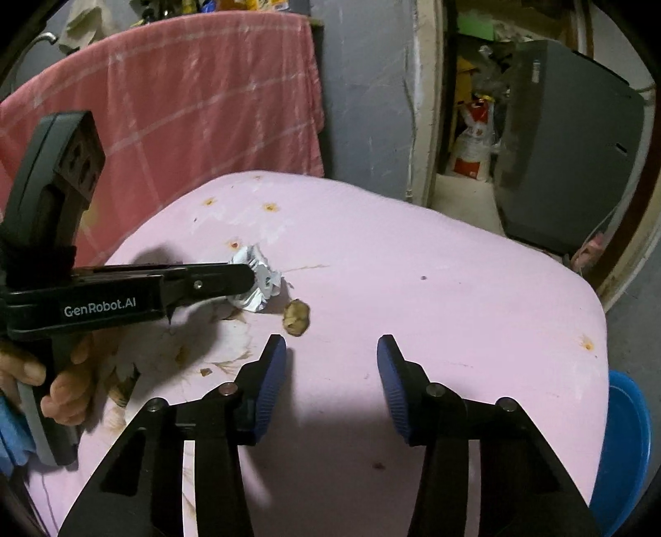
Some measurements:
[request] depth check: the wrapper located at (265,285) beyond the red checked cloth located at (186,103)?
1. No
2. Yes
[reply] 1
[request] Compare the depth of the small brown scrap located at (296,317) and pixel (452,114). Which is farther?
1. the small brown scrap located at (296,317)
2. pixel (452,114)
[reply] 2
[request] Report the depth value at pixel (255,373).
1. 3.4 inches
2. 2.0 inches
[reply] 1
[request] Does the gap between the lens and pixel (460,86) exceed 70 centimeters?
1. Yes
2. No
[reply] 1
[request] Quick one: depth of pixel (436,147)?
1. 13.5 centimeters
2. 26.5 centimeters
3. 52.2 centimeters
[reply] 3
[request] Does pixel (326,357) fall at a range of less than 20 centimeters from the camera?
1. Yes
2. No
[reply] 1
